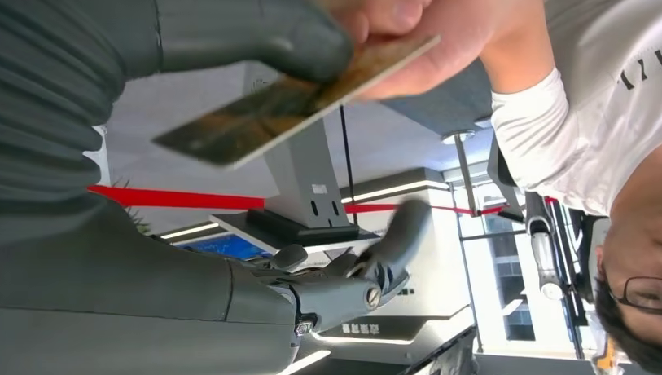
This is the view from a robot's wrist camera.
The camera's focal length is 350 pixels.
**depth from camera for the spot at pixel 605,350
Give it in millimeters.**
1343 millimeters

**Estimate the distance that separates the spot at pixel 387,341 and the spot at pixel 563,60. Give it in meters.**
5.466 meters

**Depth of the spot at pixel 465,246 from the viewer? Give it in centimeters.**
593.4 centimeters

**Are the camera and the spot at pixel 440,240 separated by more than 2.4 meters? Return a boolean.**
true

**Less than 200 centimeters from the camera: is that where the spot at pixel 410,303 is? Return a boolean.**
false

